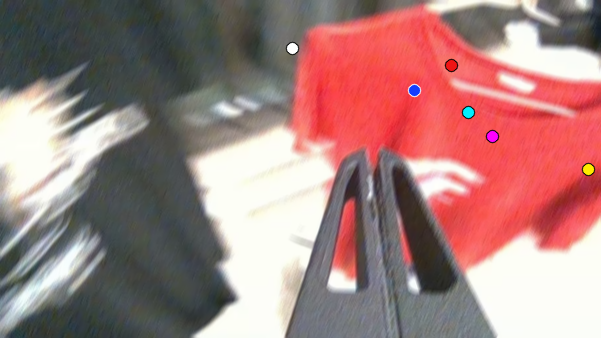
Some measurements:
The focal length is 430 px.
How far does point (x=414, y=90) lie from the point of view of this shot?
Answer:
I'd say 22.0 inches.
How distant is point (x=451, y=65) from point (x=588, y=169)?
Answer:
9.2 inches
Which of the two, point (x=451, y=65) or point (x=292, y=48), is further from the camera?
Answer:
The more distant is point (x=292, y=48).
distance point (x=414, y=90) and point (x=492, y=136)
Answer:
They're about 4.7 inches apart.
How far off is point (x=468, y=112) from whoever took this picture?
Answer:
About 21.4 inches from the camera.
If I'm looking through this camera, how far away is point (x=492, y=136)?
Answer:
21.4 inches or so.
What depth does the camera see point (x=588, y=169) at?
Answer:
21.0 inches from the camera.
